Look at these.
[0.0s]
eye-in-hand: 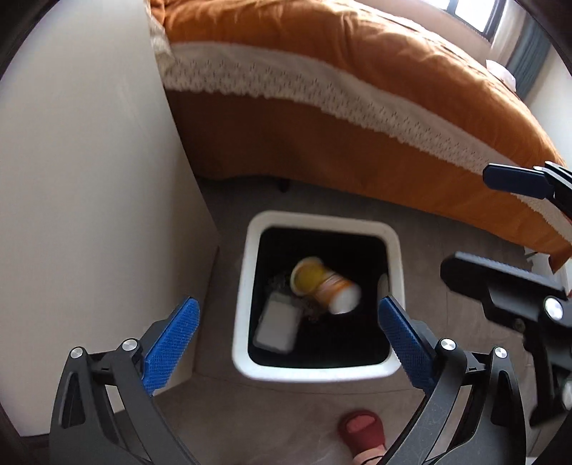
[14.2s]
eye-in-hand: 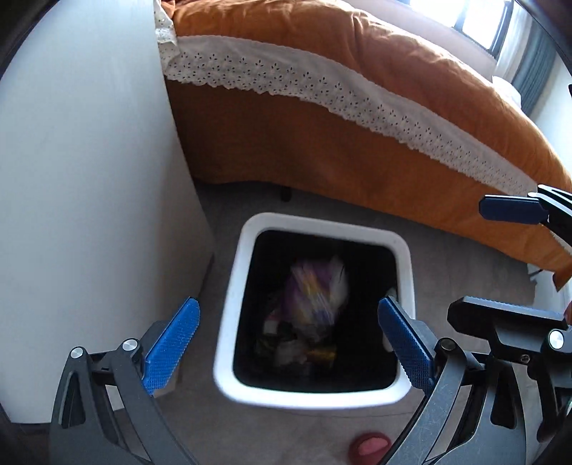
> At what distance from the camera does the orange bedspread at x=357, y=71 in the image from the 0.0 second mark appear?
About 24.1 centimeters from the camera.
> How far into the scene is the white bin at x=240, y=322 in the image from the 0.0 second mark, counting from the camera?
Maybe 23.1 centimeters.
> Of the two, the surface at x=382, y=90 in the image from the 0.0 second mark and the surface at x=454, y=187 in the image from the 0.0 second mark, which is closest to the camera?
The surface at x=382, y=90 in the image from the 0.0 second mark is closer.
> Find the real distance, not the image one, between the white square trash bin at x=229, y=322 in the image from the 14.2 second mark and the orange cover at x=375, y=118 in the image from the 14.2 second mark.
About 34.1 centimeters, straight-line.
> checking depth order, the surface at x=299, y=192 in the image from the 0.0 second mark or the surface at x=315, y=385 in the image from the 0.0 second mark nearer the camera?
Going with the surface at x=315, y=385 in the image from the 0.0 second mark.
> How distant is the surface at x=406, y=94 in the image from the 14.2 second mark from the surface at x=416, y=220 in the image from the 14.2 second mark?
They're about 34.5 centimeters apart.
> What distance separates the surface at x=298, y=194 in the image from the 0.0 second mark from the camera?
Its depth is about 66.5 centimeters.
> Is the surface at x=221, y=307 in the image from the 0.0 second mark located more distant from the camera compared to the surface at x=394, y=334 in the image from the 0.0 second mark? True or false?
true
